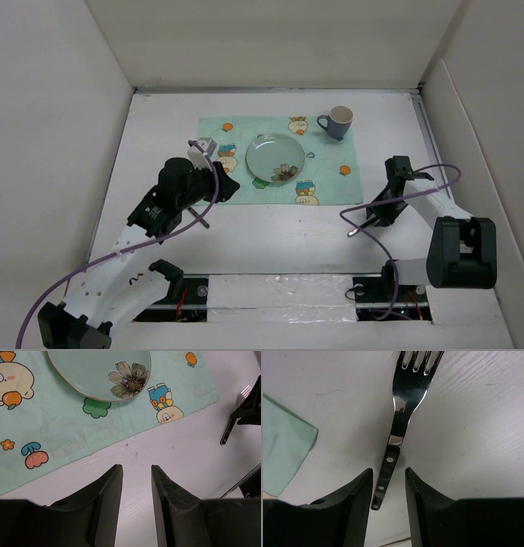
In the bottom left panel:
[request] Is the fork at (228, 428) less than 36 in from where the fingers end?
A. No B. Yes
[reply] B. Yes
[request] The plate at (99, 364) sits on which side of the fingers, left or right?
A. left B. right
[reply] A. left
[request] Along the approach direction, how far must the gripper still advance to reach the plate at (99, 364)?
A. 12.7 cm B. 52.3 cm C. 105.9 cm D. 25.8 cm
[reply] D. 25.8 cm
